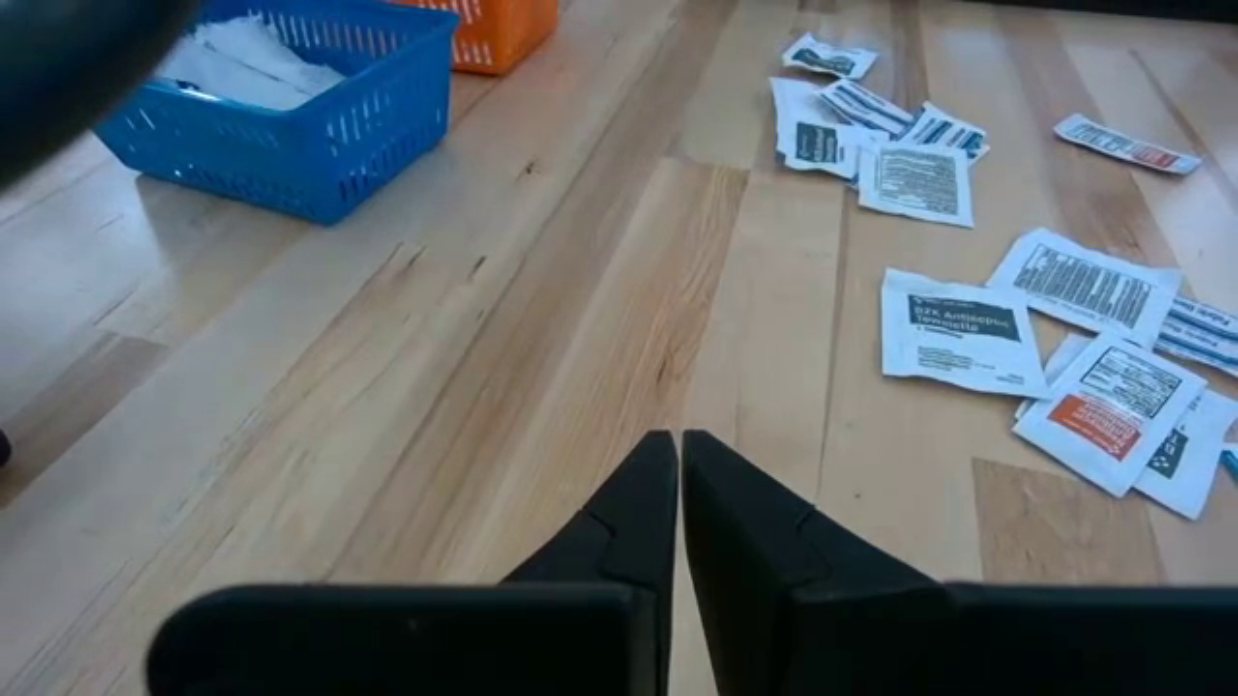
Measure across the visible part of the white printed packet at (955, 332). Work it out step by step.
True size ≈ 5.3 cm
Endpoints: (882, 320), (1036, 347)
Size in pixels = sqrt((1036 - 882)^2 + (347 - 320)^2) = 156 px
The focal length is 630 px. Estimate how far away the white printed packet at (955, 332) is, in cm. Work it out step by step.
Depth = focal length * true size / size in pixels = 630 * 5.3 / 156 = 21.4 cm
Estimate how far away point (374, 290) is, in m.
0.24
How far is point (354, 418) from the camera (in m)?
0.20
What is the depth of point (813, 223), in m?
0.28
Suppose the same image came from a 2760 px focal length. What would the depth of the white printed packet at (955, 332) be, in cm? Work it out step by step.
Depth = focal length * true size / size in pixels = 2760 * 5.3 / 156 = 93.8 cm
